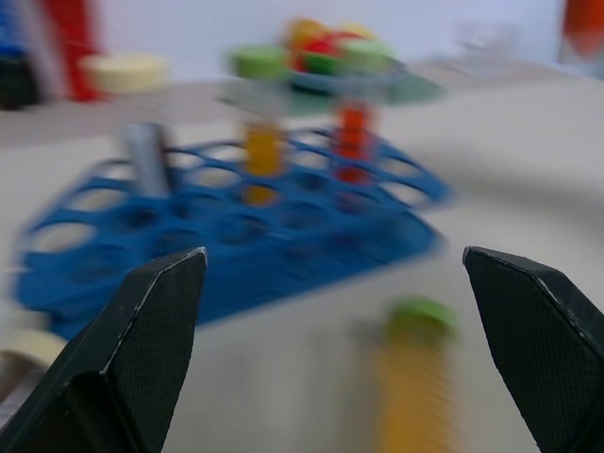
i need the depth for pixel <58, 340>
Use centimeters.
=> Maybe 15.4 centimeters.
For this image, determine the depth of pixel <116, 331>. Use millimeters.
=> Roughly 61 millimeters.
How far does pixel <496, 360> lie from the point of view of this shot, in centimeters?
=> About 8.7 centimeters from the camera.
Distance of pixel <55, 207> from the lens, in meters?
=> Approximately 0.214 meters.
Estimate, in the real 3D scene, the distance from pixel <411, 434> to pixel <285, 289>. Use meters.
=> That's roughly 0.102 meters.
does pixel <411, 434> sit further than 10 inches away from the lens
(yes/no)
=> no
